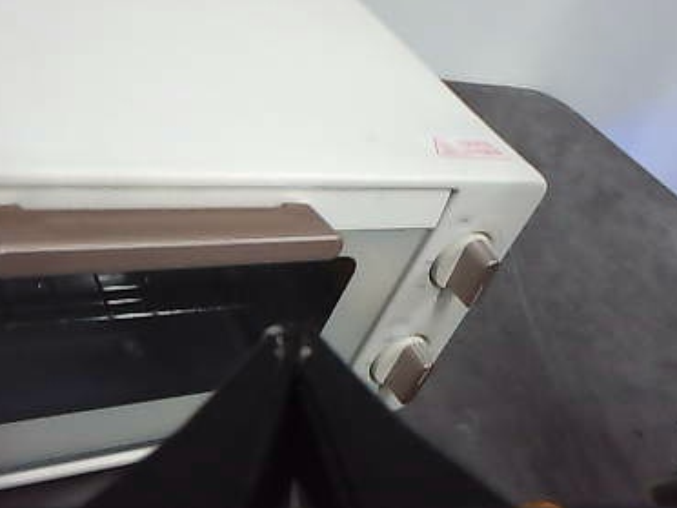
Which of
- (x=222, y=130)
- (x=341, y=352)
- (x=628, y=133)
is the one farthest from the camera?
(x=628, y=133)

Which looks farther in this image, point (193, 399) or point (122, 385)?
point (193, 399)

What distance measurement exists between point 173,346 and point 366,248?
0.321 feet

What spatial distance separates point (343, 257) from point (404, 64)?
143 millimetres

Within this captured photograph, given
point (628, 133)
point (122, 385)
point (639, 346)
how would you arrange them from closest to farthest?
1. point (122, 385)
2. point (639, 346)
3. point (628, 133)

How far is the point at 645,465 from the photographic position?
61.1cm

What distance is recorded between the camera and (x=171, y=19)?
388mm

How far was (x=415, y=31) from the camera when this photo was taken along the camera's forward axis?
961 millimetres

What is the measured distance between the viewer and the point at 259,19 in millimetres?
431

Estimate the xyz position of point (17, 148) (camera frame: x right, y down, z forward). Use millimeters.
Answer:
(-105, -34, 262)

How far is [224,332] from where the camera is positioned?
0.385 metres

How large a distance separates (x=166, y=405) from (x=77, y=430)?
42 mm

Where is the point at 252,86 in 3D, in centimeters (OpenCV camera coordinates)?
(-3.8, -7.5, 36.2)

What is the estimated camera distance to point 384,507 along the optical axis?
80mm

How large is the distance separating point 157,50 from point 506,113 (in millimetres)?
739

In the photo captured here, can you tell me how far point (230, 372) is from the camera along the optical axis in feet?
1.329

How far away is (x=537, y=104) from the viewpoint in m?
1.096

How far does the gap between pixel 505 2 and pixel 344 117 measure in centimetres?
69.7

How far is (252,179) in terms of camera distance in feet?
0.997

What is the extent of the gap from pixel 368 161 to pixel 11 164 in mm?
150

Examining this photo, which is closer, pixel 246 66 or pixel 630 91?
pixel 246 66

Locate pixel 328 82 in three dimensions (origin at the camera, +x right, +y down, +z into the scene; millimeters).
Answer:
(-5, -84, 400)

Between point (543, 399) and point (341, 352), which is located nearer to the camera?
point (341, 352)
